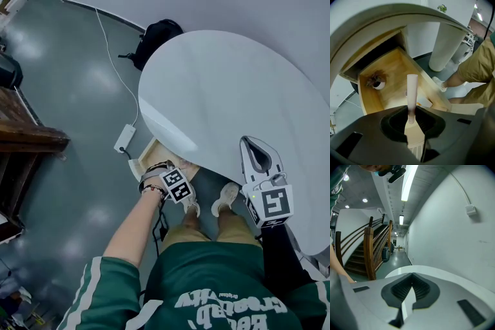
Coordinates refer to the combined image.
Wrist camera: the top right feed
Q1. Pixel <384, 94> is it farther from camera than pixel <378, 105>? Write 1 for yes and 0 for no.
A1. 1

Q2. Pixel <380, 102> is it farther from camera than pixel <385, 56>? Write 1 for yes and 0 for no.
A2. 1

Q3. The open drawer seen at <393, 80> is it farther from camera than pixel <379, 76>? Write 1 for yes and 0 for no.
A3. 1

